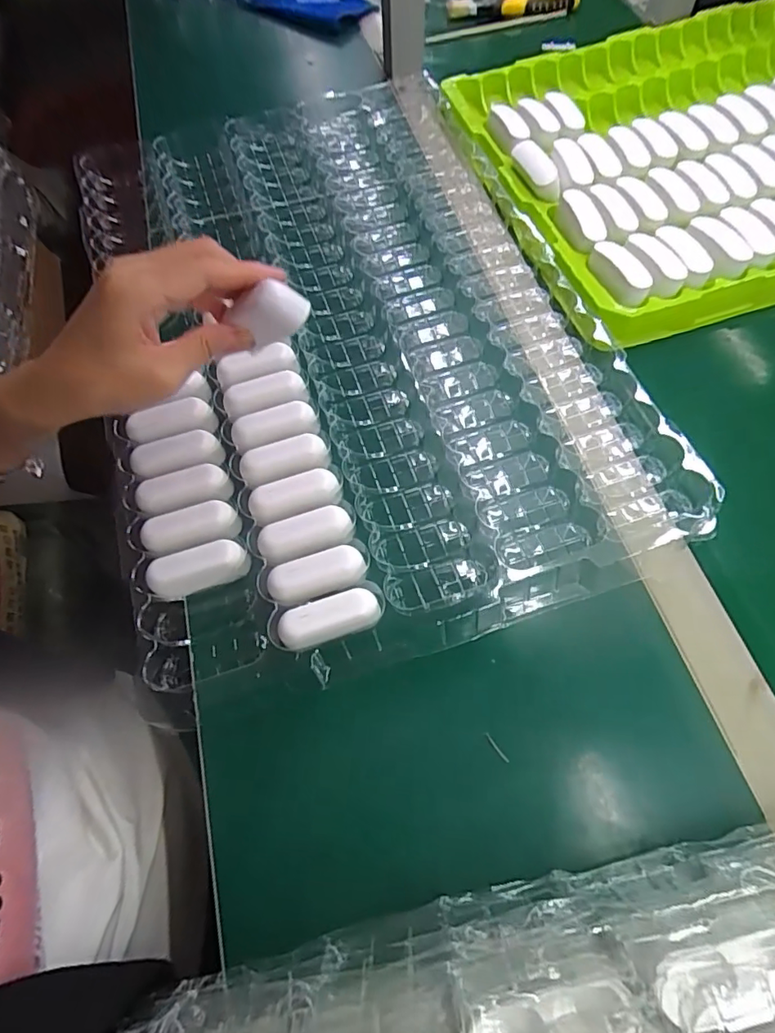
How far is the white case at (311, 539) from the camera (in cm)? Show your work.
Edge pixels: (258, 550), (352, 519)
True size ≈ 6.7 cm
Size in pixels = √((352 - 258)² + (550 - 519)²) = 99 px
Focal length ≈ 530 px
Depth = focal length · true size / size in pixels = 530 · 6.7 / 99 = 35.9 cm
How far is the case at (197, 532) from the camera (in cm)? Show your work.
Edge pixels: (140, 540), (238, 515)
True size ≈ 6.9 cm
Size in pixels = √((238 - 140)² + (540 - 515)²) = 101 px
Depth = focal length · true size / size in pixels = 530 · 6.9 / 101 = 36.2 cm
